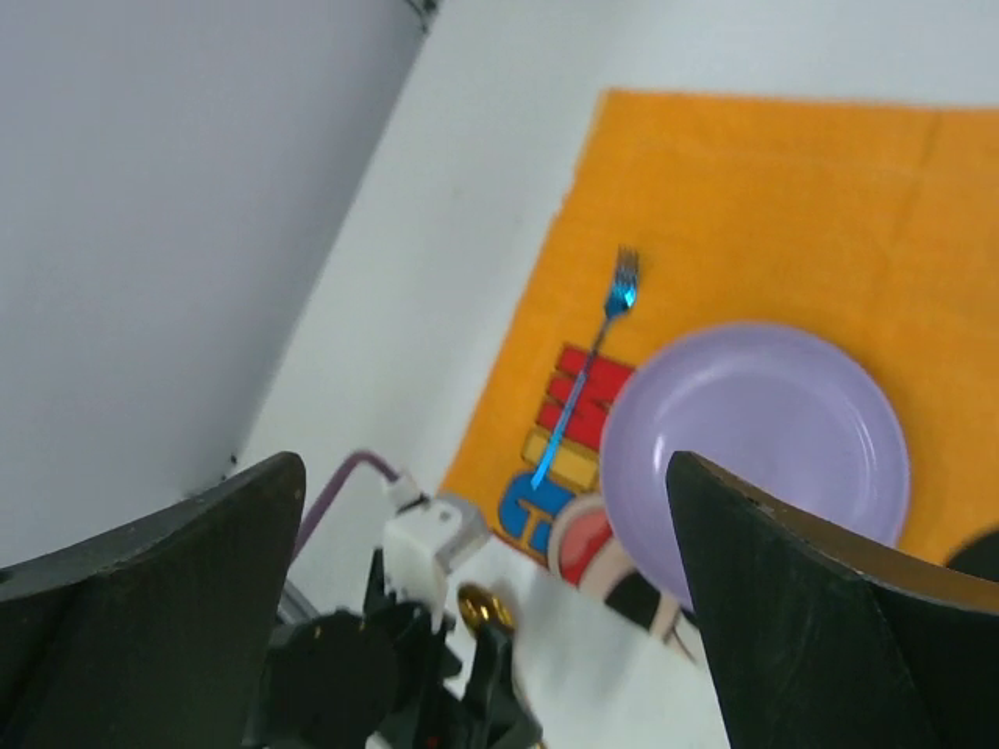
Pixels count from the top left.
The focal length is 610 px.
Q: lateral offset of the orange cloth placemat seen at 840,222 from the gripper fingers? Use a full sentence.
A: The left/right displacement of the orange cloth placemat seen at 840,222 relative to the tool tip is 24.8 centimeters right.
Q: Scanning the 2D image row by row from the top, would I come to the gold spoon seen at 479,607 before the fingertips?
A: No.
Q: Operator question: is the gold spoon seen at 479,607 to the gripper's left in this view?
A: yes
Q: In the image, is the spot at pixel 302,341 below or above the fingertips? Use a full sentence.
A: The spot at pixel 302,341 appears above the fingertips in the image.
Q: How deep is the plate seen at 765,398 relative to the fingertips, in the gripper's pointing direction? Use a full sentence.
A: For the fingertips to be even with the plate seen at 765,398, the arm must advance 18.5 centimeters.
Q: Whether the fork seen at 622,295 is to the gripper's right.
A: yes
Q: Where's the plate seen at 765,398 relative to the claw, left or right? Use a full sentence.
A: The plate seen at 765,398 lies to the gripper's right.
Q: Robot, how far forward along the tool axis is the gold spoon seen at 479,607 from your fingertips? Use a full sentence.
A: Projected onto the approach axis, the distance from the fingertips to the gold spoon seen at 479,607 comes to 9.9 centimeters.
